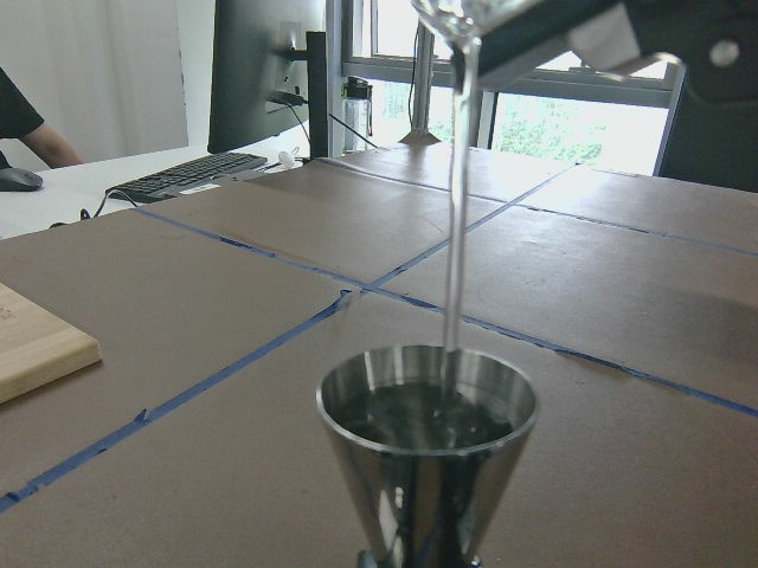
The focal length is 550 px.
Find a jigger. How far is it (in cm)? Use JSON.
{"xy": [424, 499], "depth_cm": 11.1}
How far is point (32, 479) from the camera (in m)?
0.310
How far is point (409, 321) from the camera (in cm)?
50.3
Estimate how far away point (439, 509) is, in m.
0.112
